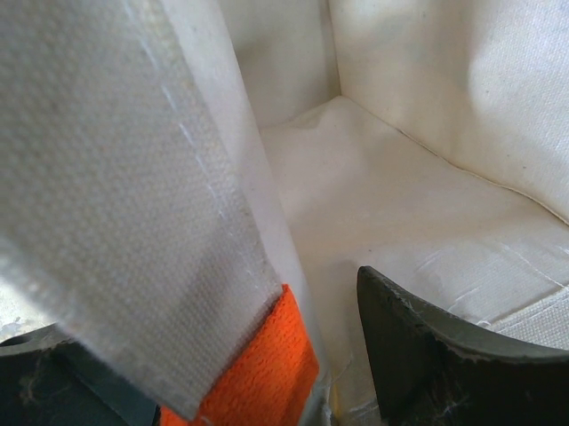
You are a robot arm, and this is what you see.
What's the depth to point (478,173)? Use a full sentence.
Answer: The range from the camera to point (478,173) is 17.1 cm.
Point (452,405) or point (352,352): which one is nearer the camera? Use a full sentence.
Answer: Checking point (452,405) against point (352,352), the one with less depth is point (452,405).
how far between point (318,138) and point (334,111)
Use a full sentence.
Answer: The estimated distance from point (334,111) to point (318,138) is 3.3 cm.
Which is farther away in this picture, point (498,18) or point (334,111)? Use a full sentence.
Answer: Between point (498,18) and point (334,111), the object deeper in the scene is point (334,111).
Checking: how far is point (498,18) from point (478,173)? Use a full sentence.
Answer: Point (478,173) lies at a distance from point (498,18) of about 7.0 cm.
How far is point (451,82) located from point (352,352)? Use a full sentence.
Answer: Going straight from point (451,82) to point (352,352) covers 13.2 cm.
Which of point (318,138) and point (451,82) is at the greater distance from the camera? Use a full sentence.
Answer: Given point (318,138) and point (451,82), the farther one from the lens is point (318,138).
